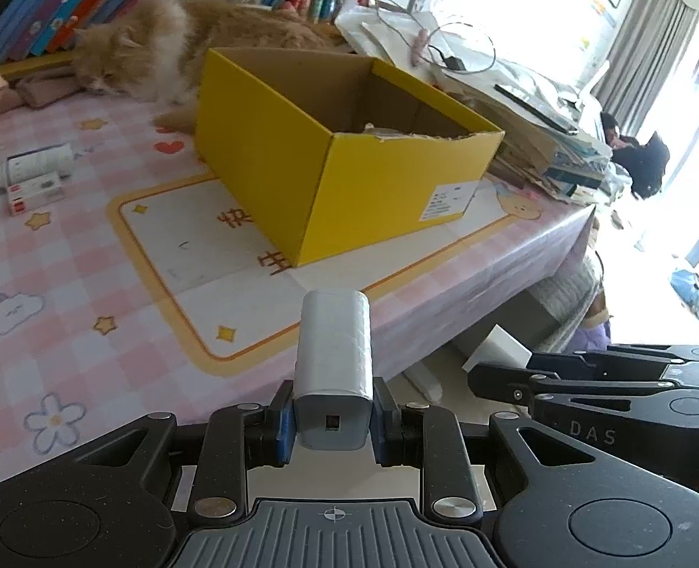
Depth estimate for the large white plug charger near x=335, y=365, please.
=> 12.4 cm
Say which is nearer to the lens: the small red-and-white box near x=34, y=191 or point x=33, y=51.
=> The small red-and-white box near x=34, y=191
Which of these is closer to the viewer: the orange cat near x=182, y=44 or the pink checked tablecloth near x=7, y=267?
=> The pink checked tablecloth
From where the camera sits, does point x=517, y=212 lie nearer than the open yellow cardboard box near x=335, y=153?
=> No
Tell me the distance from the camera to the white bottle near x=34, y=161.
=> 28.7 cm
